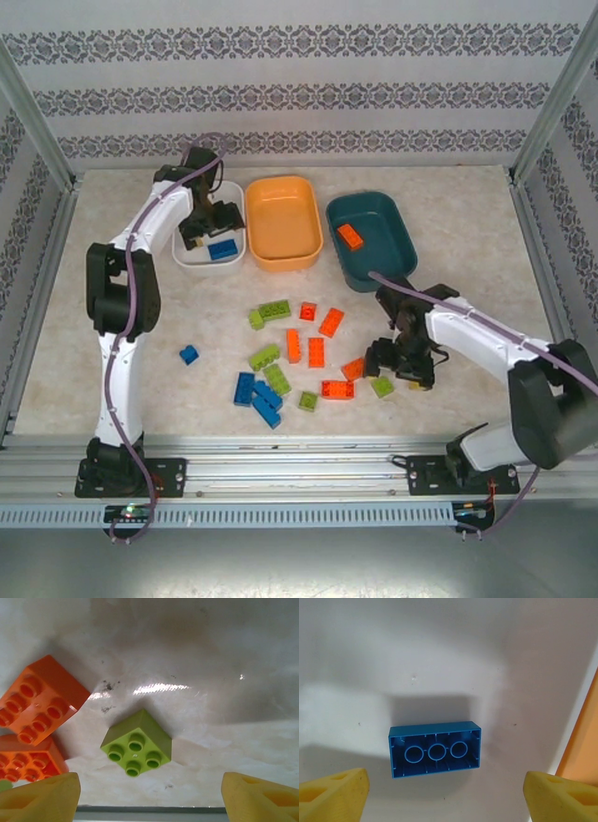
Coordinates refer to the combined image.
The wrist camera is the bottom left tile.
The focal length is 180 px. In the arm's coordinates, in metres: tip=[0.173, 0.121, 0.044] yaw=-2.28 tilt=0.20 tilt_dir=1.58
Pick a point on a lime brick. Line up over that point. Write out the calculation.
Lime brick: at (136, 742)
Where the gripper would land: (154, 756)
Offset right in the picture: about -0.010 m
Offset up in the picture: about 0.012 m
Picture right, in the arm's axes = (cos(yaw), sin(yaw)) = (cos(-2.28), sin(-2.28)) = (-0.651, -0.759)
Picture up, in the arm's axes = (-sin(yaw), cos(yaw)) = (0.759, -0.651)
Move = offset right * picture right + offset up * picture up = -0.010 * (-0.651, -0.759) + 0.012 * (0.759, -0.651) = (0.016, 0.000) m
New position = tip + move = (0.173, 0.121) + (0.016, 0.000) = (0.189, 0.121) m
Distance to move = sqrt(0.016^2 + 0.000^2) = 0.016 m
Already lined up (within 0.02 m)? 0.016 < 0.02, so yes
